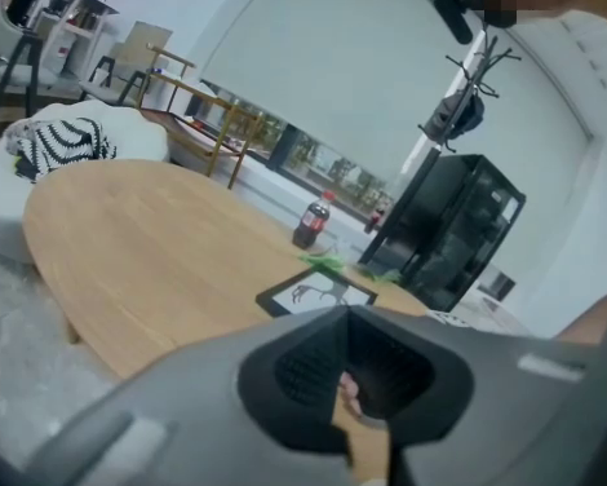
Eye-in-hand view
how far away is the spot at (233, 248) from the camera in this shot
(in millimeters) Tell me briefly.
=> The spot at (233, 248) sits 360 millimeters from the camera.
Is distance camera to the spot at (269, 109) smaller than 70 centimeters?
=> No.
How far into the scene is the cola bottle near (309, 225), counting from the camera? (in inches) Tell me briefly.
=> The cola bottle near (309, 225) lies at roughly 18.1 inches from the camera.
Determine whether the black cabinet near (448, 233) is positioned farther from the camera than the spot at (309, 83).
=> No.
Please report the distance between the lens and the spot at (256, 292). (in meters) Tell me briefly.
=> The spot at (256, 292) appears at a camera distance of 0.303 meters.
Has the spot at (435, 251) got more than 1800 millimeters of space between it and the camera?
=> No.
